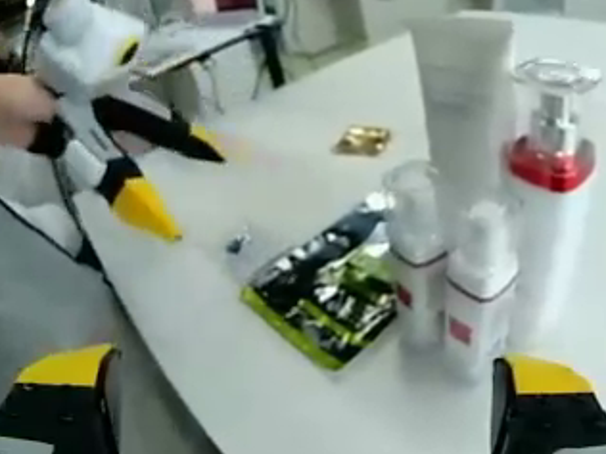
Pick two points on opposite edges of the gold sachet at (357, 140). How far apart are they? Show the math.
Actual size: about 6.5 cm
Edge pixels: (338, 140), (390, 140)
Apparent size = 390 - 338 = 52 px
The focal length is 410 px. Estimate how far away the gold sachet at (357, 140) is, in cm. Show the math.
Distance = focal length * actual size / apparent size = 410 * 6.5 / 52 = 51.2 cm
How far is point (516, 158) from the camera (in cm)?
16.1
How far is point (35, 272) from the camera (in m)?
0.288
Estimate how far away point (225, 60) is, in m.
1.036
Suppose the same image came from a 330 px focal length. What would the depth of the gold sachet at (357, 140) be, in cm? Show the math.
Distance = focal length * actual size / apparent size = 330 * 6.5 / 52 = 41.2 cm
